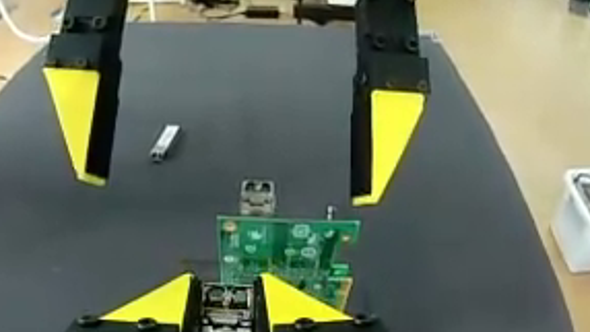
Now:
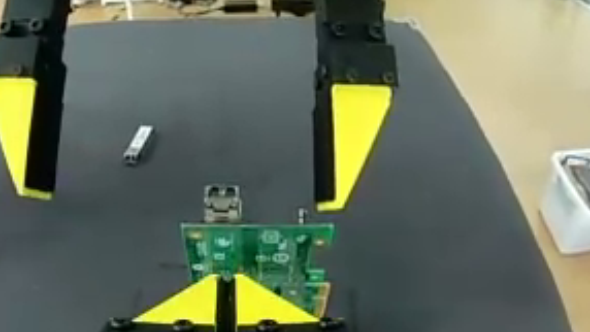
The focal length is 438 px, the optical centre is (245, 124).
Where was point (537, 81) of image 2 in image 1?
[553, 98]
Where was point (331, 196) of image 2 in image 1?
[367, 191]
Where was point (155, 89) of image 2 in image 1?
[184, 90]
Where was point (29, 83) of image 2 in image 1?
[94, 75]
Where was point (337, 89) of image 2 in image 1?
[376, 95]
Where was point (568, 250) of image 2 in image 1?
[576, 268]
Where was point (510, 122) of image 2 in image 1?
[525, 138]
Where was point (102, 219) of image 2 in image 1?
[127, 213]
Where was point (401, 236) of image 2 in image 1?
[417, 241]
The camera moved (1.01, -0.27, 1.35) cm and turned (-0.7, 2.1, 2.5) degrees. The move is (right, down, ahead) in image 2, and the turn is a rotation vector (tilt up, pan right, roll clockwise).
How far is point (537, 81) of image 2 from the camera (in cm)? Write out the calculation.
In image 1: (553, 98)
Lens distortion: too large to triangulate
Estimated depth ≈ 193.5 cm
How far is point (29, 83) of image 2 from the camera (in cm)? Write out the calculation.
In image 1: (94, 75)
Lens distortion: too large to triangulate
Estimated depth ≈ 12.6 cm
